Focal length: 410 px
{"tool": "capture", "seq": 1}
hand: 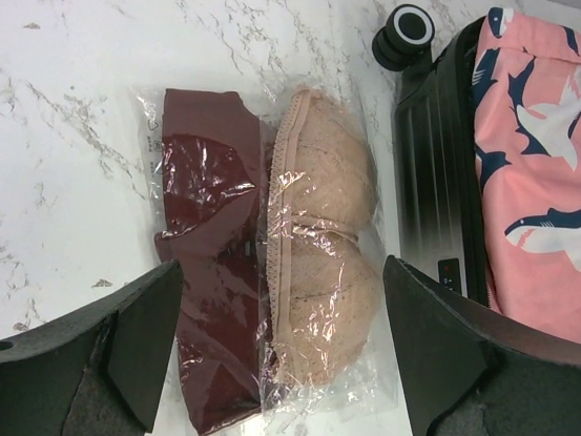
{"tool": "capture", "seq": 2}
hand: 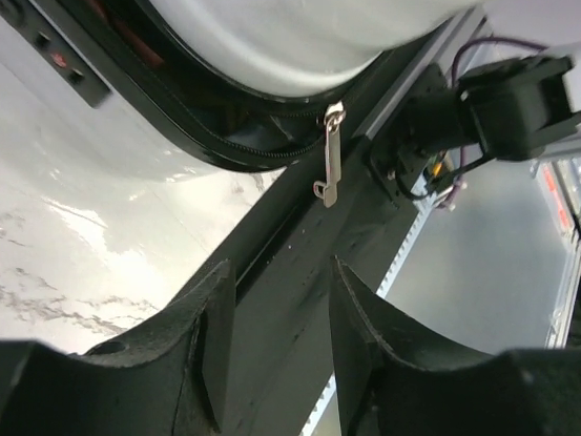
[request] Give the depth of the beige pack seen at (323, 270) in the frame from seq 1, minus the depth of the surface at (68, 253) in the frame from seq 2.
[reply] 11.4 centimetres
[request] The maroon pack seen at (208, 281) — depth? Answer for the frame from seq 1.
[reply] 33.1 centimetres
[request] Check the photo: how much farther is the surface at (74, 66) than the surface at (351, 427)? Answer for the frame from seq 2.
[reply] 7.2 centimetres
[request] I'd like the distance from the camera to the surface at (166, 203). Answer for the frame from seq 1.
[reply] 34.1 centimetres
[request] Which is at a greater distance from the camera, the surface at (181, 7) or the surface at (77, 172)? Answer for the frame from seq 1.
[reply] The surface at (181, 7)
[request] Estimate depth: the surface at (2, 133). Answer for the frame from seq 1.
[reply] 32.2 centimetres
